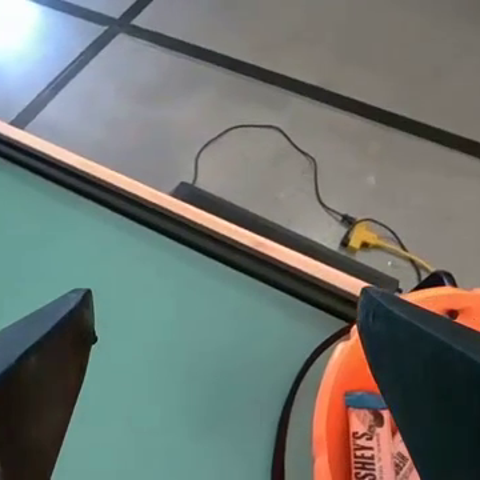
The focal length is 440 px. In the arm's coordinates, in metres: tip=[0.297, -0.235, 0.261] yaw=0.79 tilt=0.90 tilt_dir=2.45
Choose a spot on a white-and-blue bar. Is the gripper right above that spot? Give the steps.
White-and-blue bar: pixel (376, 434)
Where the gripper would land: (245, 439)
Offset right in the picture ~ 0.095 m
Offset up in the picture ~ 0.002 m
Picture right, in the arm's axes = (cos(yaw), sin(yaw)) = (cos(0.79), sin(0.79)) = (0.704, 0.710)
Picture up, in the arm's axes = (-sin(yaw), cos(yaw)) = (-0.710, 0.704)
Move = offset right * picture right + offset up * picture up = 0.095 * (0.704, 0.710) + 0.002 * (-0.710, 0.704) = (0.065, 0.069) m
New position = tip + move = (0.297, -0.235) + (0.065, 0.069) = (0.362, -0.166) m
Distance to move = sqrt(0.065**2 + 0.069**2) = 0.095 m
Lined up (within 0.02 m)? 0.095 >= 0.02, so no
